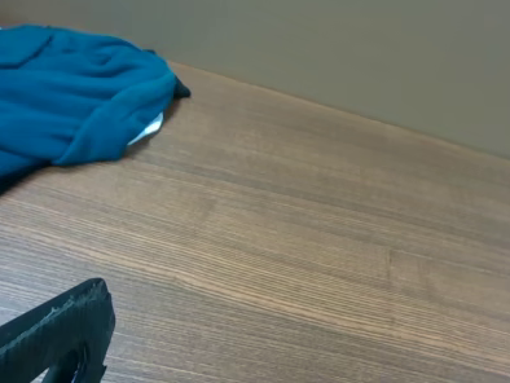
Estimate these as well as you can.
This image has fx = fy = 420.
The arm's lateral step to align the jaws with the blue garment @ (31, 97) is 254 mm to the left.
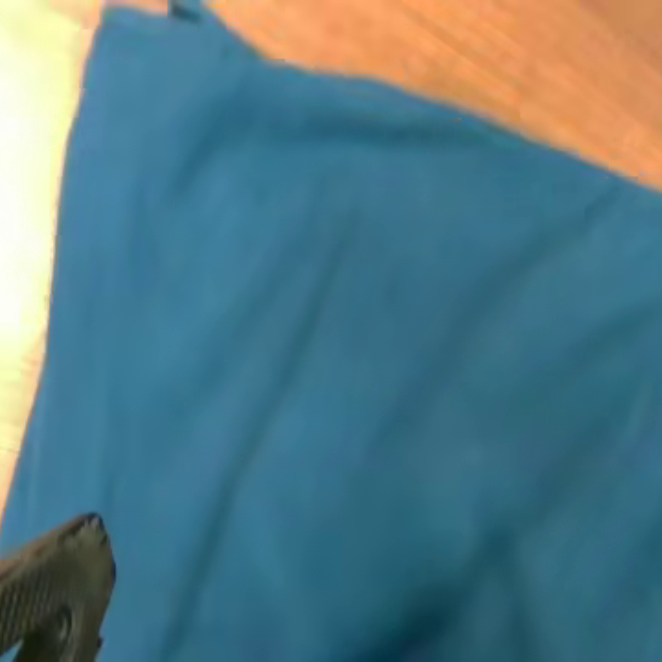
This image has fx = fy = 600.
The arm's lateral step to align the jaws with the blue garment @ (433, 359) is 14 mm to the right.
